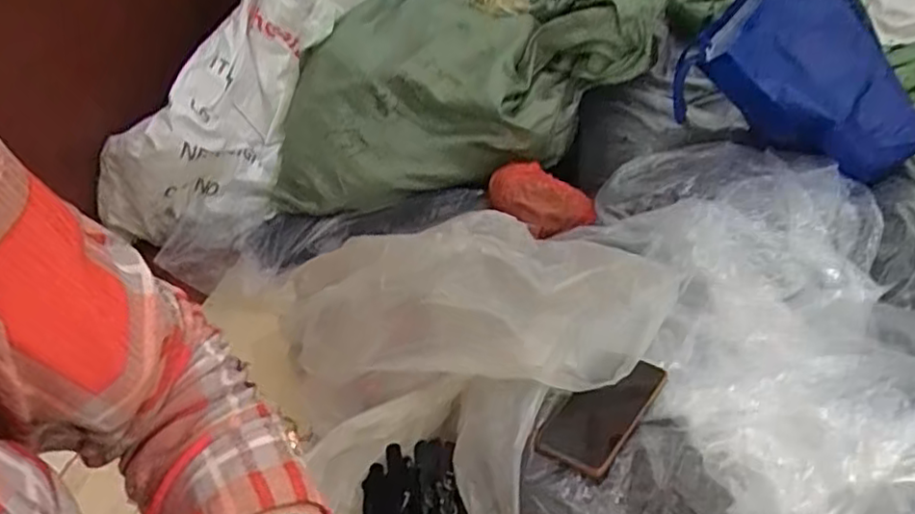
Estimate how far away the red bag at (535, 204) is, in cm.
112.2
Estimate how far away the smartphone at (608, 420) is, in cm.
72.5
